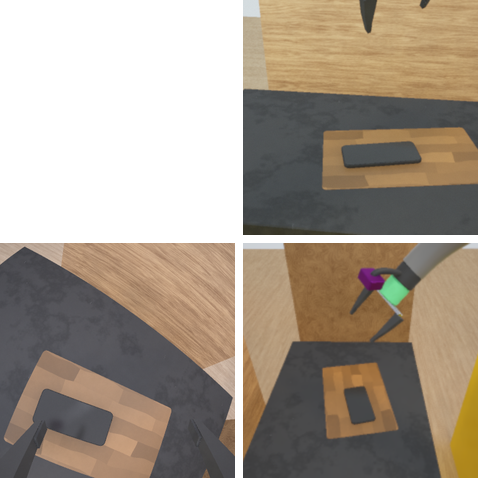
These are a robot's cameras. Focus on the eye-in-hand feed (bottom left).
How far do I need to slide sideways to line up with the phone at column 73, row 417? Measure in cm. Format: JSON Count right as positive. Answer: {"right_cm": -9}
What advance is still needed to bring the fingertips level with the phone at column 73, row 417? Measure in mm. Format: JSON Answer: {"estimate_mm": 207}
